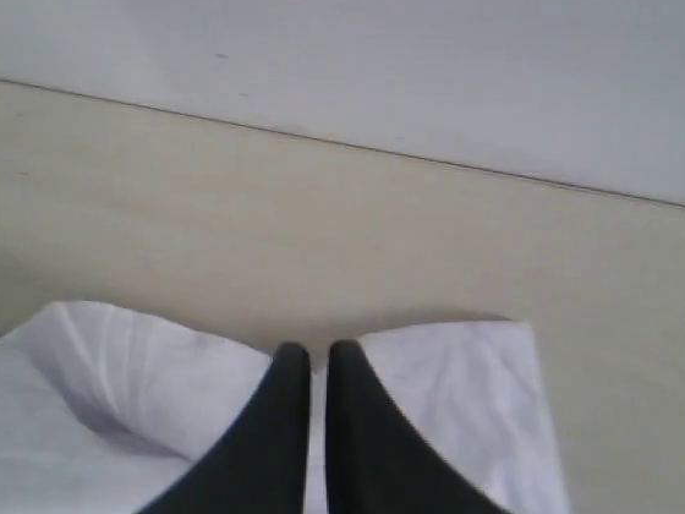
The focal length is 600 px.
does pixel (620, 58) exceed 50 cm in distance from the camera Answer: no
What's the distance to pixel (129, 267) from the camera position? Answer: around 29.7 cm
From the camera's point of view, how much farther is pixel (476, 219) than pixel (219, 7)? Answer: around 5.4 cm
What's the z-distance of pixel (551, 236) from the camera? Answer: around 26.4 cm
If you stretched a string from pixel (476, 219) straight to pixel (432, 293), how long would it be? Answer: around 3.9 cm
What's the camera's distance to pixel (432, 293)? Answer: around 26.7 cm
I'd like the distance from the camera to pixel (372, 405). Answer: around 9.2 cm
